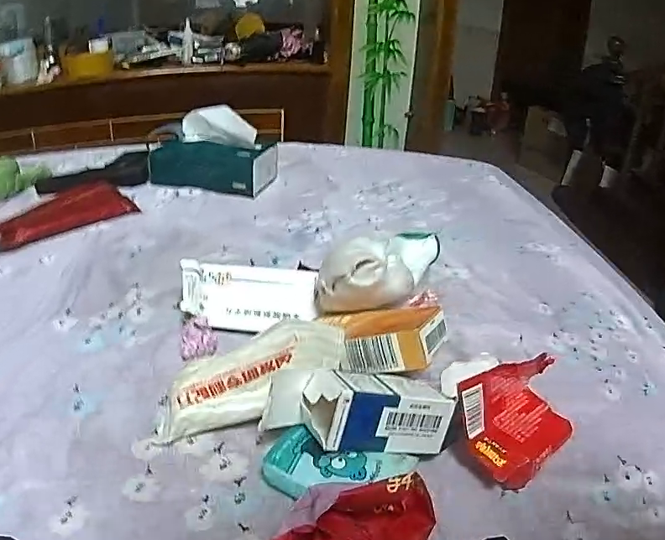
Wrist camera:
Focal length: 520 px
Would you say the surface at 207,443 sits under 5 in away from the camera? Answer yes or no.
No.

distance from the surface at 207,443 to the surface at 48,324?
About 7.5 in.

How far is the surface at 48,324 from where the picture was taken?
About 14.7 in.

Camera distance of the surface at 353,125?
About 55.0 in.

